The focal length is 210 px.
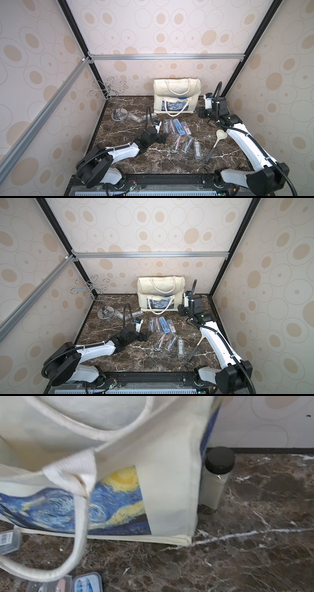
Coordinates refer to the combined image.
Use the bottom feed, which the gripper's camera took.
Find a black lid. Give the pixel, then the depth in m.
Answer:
(220,459), 0.347 m

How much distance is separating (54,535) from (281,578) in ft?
1.34

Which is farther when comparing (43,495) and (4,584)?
(4,584)

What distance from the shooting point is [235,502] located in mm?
429

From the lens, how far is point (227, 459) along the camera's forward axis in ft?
1.14

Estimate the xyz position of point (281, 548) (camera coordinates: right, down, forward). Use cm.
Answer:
(20.7, 8.8, 37.5)

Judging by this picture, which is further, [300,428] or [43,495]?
[300,428]

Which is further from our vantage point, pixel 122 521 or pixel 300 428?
pixel 300 428

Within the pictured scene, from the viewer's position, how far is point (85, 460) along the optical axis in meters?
0.13

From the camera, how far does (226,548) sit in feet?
1.24

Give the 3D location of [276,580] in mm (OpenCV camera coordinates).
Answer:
(187, 129, 345)

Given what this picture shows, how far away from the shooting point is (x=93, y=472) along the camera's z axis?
0.455 feet

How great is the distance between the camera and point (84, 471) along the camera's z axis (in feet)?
0.45

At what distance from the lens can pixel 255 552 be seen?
37.2 centimetres

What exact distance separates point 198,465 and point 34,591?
1.073ft

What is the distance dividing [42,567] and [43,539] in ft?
0.19

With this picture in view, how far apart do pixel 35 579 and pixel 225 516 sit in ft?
1.09

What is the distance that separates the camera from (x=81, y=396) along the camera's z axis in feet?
0.98
